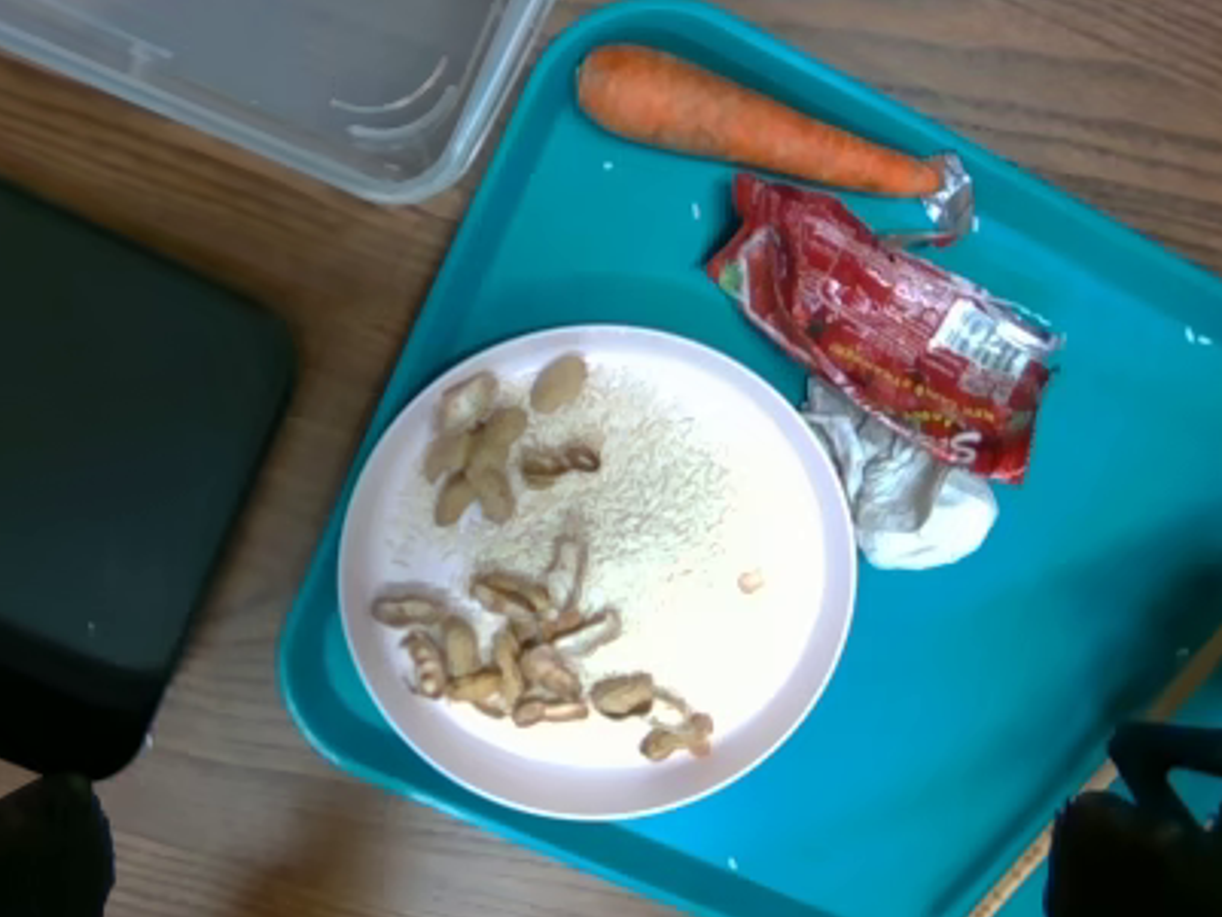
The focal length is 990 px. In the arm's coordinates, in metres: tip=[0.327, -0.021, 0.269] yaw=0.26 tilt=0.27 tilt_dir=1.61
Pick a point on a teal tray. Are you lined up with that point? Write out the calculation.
Teal tray: pixel (1220, 418)
Where the gripper would land: (534, 430)
Gap right in the image ≈ 0.261 m
Gap up in the image ≈ 0.005 m
Image right, in the arm's axes = (cos(yaw), sin(yaw)) = (cos(0.26), sin(0.26)) = (0.966, 0.257)
Image up, in the arm's axes = (-sin(yaw), cos(yaw)) = (-0.257, 0.966)
Move = gap right × image right + gap up × image up = 0.261 × (0.966, 0.257) + 0.005 × (-0.257, 0.966) = (0.251, 0.072) m
Goal = tip + move = (0.327, -0.021) + (0.251, 0.072) = (0.578, 0.051) m
Length of the move = √(0.251² + 0.072²) = 0.261 m
Lined up (within 0.02 m)? 0.261 ≥ 0.02, so no
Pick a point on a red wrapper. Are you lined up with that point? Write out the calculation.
Red wrapper: pixel (934, 354)
Where the gripper would land: (534, 430)
Gap right in the image ≈ 0.140 m
Gap up in the image ≈ 0.029 m
Image right, in the arm's axes = (cos(yaw), sin(yaw)) = (cos(0.26), sin(0.26)) = (0.966, 0.257)
Image up, in the arm's axes = (-sin(yaw), cos(yaw)) = (-0.257, 0.966)
Move = gap right × image right + gap up × image up = 0.140 × (0.966, 0.257) + 0.029 × (-0.257, 0.966) = (0.128, 0.064) m
Goal = tip + move = (0.327, -0.021) + (0.128, 0.064) = (0.455, 0.043) m
Length of the move = √(0.128² + 0.064²) = 0.143 m
Lined up (within 0.02 m)? 0.143 ≥ 0.02, so no
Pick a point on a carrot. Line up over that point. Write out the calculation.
Carrot: pixel (662, 102)
Where the gripper would land: (534, 430)
Gap right in the image ≈ 0.040 m
Gap up in the image ≈ 0.109 m
Image right, in the arm's axes = (cos(yaw), sin(yaw)) = (cos(0.26), sin(0.26)) = (0.966, 0.257)
Image up, in the arm's axes = (-sin(yaw), cos(yaw)) = (-0.257, 0.966)
Move = gap right × image right + gap up × image up = 0.040 × (0.966, 0.257) + 0.109 × (-0.257, 0.966) = (0.011, 0.116) m
Goal = tip + move = (0.327, -0.021) + (0.011, 0.116) = (0.338, 0.095) m
Length of the move = √(0.011² + 0.116²) = 0.117 m
Lined up to begin with (within 0.02 m)? 0.117 ≥ 0.02, so no
